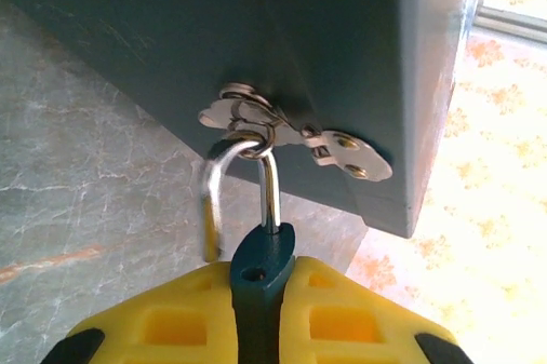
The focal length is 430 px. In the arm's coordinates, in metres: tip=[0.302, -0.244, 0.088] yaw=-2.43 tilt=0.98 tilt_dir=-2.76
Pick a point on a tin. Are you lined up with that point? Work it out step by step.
Tin: pixel (181, 8)
Going straight down, the gripper lands at: (52, 147)
Error right in the picture ≈ 0.000 m
Error up in the picture ≈ 0.063 m
Picture right, in the arm's axes = (cos(yaw), sin(yaw)) = (cos(-2.43), sin(-2.43)) = (-0.757, -0.653)
Picture up, in the arm's axes = (-sin(yaw), cos(yaw)) = (0.653, -0.757)
Move = error right × picture right + error up × picture up = 0.000 × (-0.757, -0.653) + 0.063 × (0.653, -0.757) = (0.041, -0.048) m
New position = tip + move = (0.302, -0.244) + (0.041, -0.048) = (0.343, -0.292) m
Length of the move = √(0.041² + (-0.048)²) = 0.063 m
Lined up (within 0.02 m)? 0.063 ≥ 0.02, so no
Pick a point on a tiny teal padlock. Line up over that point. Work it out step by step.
Tiny teal padlock: pixel (263, 258)
Going straight down, the gripper lands at: (52, 147)
Error right in the picture ≈ -0.002 m
Error up in the picture ≈ 0.016 m, after correcting for the viewing angle (in raw pixels, the point is below the landing spot)
Picture right, in the arm's axes = (cos(yaw), sin(yaw)) = (cos(-2.43), sin(-2.43)) = (-0.757, -0.653)
Picture up, in the arm's axes = (-sin(yaw), cos(yaw)) = (0.653, -0.757)
Move = error right × picture right + error up × picture up = -0.002 × (-0.757, -0.653) + 0.016 × (0.653, -0.757) = (0.012, -0.011) m
New position = tip + move = (0.302, -0.244) + (0.012, -0.011) = (0.314, -0.255) m
Length of the move = √(0.012² + (-0.011)²) = 0.016 m
Lined up already (within 0.02 m)? 0.016 < 0.02, so yes
